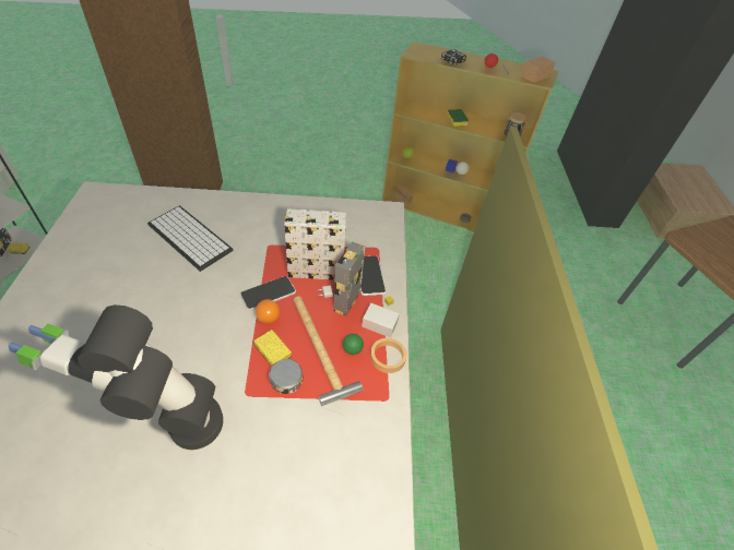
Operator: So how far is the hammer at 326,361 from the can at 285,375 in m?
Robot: 0.11
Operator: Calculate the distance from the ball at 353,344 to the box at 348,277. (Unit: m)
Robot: 0.17
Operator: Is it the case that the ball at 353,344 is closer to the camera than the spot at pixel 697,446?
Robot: Yes
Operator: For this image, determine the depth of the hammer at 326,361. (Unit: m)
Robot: 1.19
